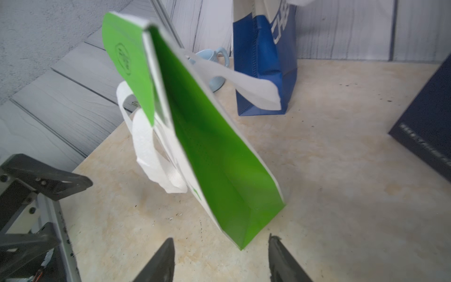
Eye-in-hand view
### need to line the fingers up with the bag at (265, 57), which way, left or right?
It's right for the bag at (265, 57).

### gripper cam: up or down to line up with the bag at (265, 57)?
Camera frame says up.

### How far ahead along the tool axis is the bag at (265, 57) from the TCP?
About 26.6 cm.

